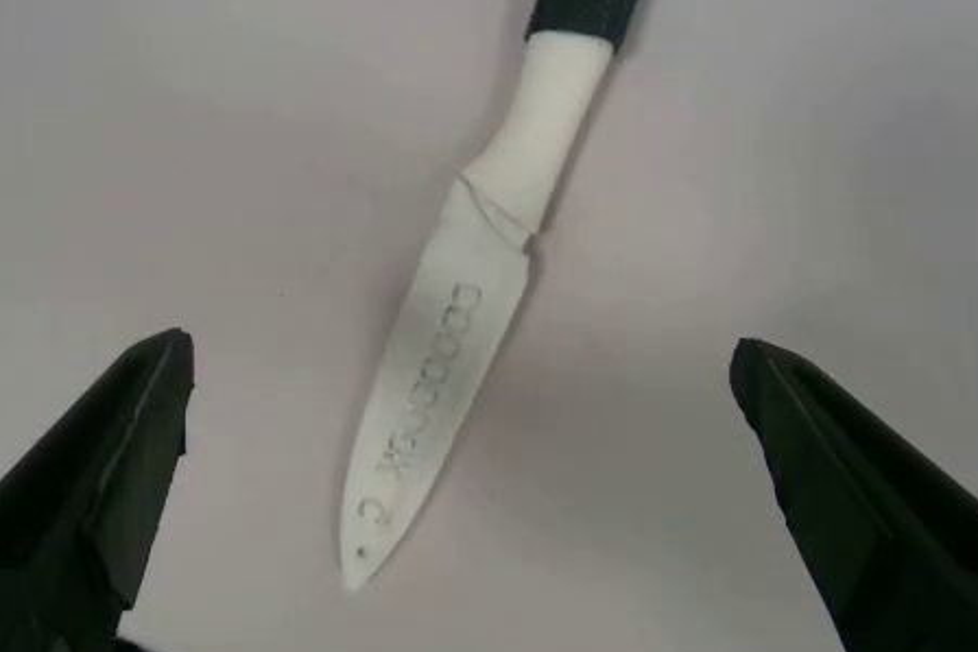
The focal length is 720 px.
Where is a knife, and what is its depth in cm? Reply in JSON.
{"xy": [472, 269], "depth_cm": 19.1}
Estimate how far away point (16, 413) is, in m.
0.214
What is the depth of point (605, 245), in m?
0.195
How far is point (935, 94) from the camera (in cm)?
18.5
